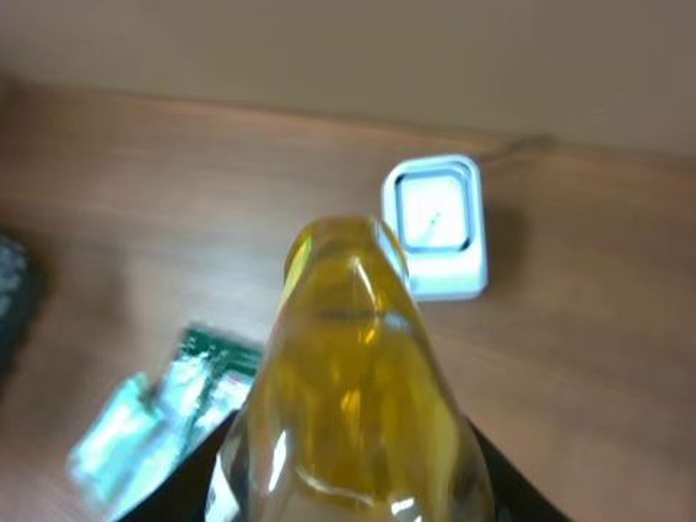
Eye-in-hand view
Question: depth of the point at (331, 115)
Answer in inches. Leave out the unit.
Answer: 24.5

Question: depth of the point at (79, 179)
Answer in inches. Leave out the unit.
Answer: 28.2

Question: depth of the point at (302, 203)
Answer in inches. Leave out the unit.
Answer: 23.1

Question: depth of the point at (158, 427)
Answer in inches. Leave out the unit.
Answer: 20.6

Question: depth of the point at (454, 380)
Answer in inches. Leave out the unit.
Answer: 18.2

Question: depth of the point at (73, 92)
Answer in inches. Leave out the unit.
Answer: 31.4

